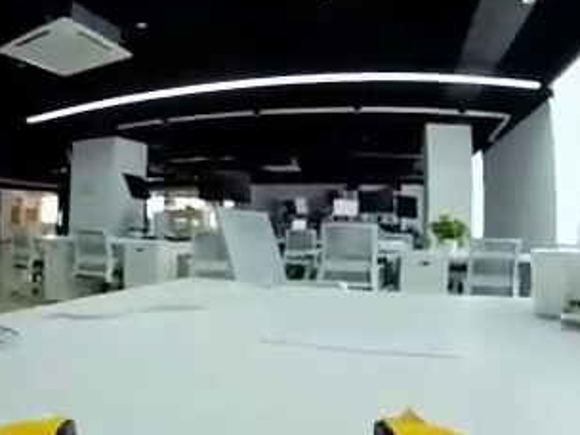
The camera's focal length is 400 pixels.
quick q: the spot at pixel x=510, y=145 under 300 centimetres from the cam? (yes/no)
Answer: no
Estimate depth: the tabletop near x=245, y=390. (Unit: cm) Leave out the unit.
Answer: 39
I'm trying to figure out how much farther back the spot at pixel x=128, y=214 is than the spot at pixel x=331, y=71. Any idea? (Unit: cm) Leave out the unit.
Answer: 104
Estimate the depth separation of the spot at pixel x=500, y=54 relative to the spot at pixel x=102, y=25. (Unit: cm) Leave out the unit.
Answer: 67
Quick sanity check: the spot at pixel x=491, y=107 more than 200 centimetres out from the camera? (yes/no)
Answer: yes
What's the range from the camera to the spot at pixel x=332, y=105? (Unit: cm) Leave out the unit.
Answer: 516
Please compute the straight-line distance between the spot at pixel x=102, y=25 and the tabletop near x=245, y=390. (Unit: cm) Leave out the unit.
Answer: 337
